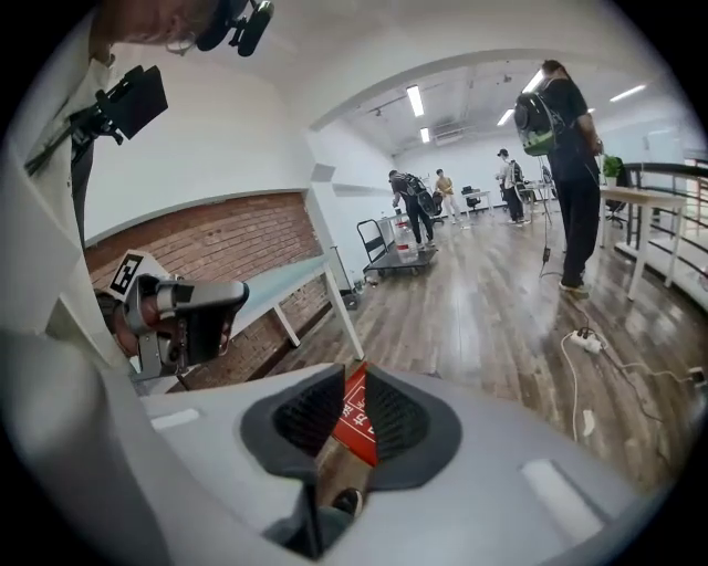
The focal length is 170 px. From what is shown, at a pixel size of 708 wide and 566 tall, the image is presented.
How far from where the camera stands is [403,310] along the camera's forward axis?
1.513 m

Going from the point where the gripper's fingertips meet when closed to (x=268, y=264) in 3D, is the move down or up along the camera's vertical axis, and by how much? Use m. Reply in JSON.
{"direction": "up", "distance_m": 0.207}

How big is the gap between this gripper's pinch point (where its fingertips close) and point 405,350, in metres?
1.105

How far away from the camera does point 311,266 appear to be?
0.783 metres

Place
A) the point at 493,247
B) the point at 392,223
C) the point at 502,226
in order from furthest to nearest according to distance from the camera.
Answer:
the point at 392,223 > the point at 502,226 > the point at 493,247

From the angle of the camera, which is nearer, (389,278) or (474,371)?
(474,371)

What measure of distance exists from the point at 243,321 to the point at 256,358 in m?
0.974

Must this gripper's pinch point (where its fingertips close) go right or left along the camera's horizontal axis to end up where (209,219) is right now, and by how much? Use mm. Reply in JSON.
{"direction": "left", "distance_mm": 1109}

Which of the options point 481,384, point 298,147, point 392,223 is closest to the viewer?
point 481,384

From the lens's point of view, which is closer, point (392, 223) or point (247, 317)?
point (247, 317)

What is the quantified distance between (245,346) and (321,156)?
2.110 meters

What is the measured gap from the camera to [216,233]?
1046 mm

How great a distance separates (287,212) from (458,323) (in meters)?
1.910

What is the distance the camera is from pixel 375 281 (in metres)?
2.313

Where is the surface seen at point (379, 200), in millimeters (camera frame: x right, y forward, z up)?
(634, 3942, 2044)

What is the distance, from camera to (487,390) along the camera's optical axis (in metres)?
0.599

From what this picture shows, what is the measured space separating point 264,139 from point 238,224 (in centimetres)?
100.7

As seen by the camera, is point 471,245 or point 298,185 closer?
point 298,185

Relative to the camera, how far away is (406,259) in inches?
84.34

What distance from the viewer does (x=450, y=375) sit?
0.774m

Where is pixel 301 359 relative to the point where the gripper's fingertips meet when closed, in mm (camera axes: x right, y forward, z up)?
(-450, 1213, -619)

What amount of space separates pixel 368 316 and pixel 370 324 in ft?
0.412

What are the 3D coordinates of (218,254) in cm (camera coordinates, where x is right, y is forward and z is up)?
(-103.7, 105.7, 20.4)

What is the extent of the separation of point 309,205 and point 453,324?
192.2cm

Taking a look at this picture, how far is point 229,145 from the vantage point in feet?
3.298

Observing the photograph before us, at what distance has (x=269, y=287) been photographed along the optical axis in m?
0.603

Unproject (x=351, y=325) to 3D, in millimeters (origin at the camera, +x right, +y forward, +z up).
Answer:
(-23, 1048, -282)
